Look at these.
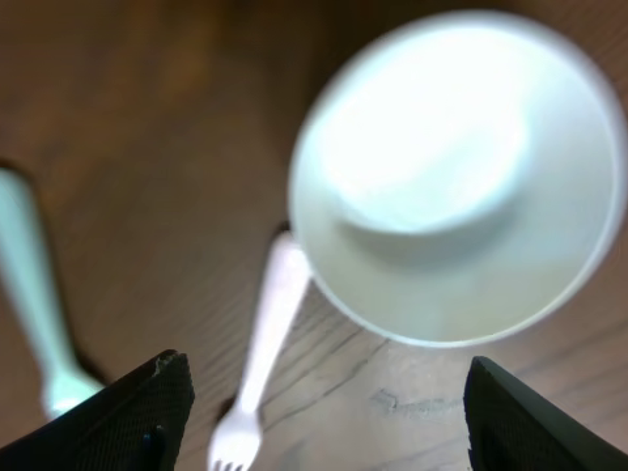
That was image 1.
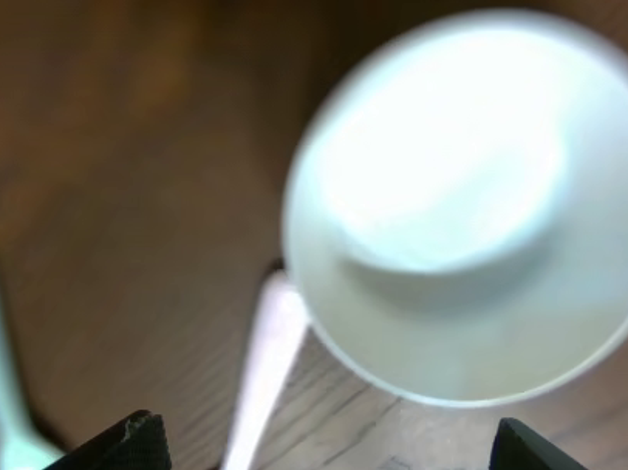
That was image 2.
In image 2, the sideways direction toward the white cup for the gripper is right.
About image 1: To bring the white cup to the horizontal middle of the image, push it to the left.
